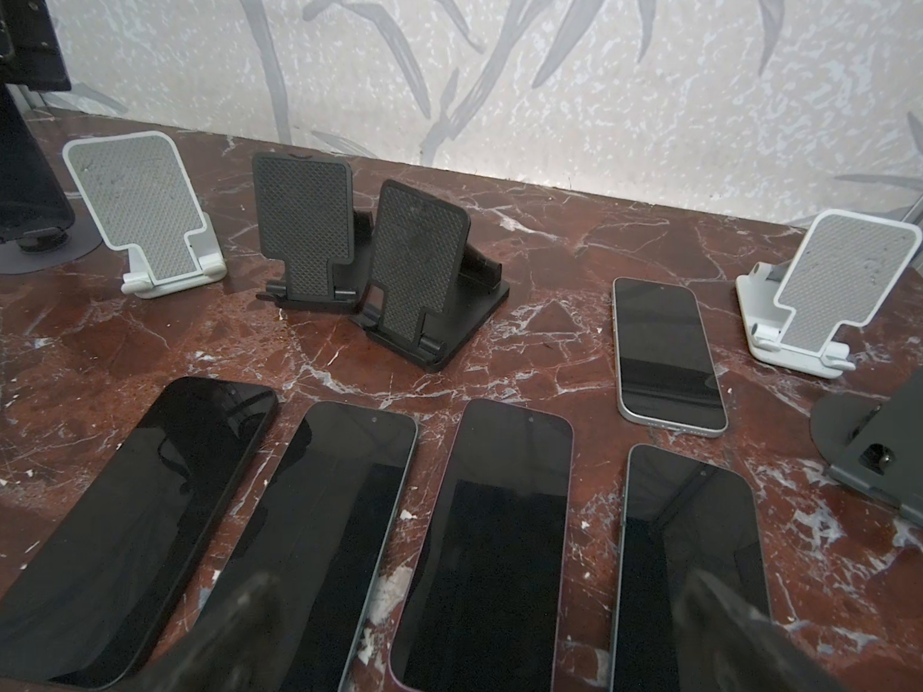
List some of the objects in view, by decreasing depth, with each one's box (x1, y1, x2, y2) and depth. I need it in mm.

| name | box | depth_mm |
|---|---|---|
| white phone stand | [63, 131, 227, 298] | 292 |
| black smartphone | [613, 278, 727, 437] | 291 |
| black phone stand | [252, 153, 373, 313] | 290 |
| white phone stand | [736, 210, 922, 378] | 286 |
| black phone stand | [353, 180, 509, 372] | 262 |

